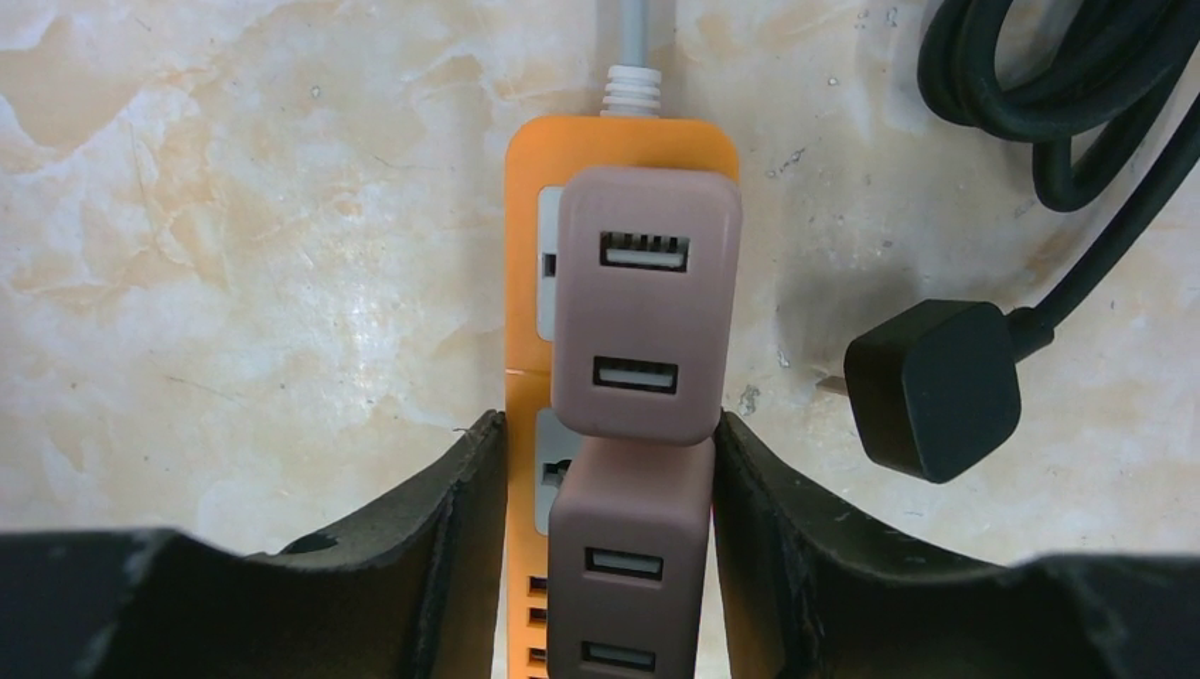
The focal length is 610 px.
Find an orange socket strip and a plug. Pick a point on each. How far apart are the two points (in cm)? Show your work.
Orange socket strip: pixel (561, 144), depth ≈ 12.0 cm
Plug: pixel (931, 364), depth ≈ 13.0 cm
Difference in the image plane ≈ 9.0 cm
Depth difference = 13.0 − 12.0 = 1.0 cm
Total distance = √(difference in the image plane² + depth difference²) = √(9.0² + 1.0²) = 9.1 cm
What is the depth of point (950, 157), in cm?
15.3
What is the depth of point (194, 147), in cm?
15.9
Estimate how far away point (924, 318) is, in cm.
13.6
